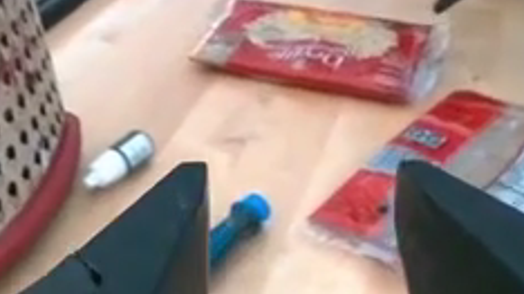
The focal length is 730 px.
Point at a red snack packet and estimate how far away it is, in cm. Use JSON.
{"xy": [323, 50], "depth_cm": 53.2}
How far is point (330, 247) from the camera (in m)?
0.373
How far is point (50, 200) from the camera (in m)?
0.378
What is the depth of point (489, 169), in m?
0.403
